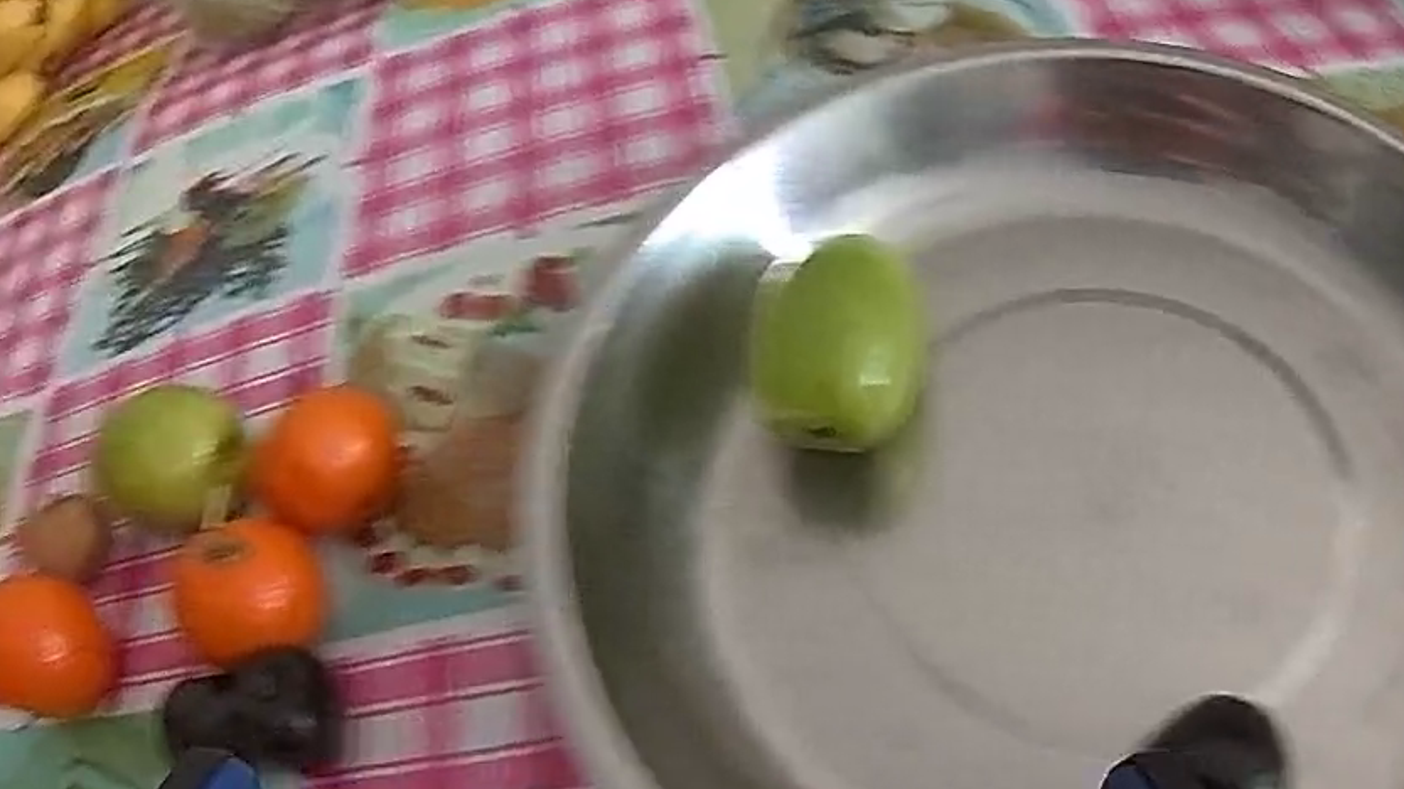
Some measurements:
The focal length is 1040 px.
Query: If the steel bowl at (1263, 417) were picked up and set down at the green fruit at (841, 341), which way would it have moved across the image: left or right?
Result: left
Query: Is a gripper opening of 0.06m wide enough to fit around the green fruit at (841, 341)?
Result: Yes
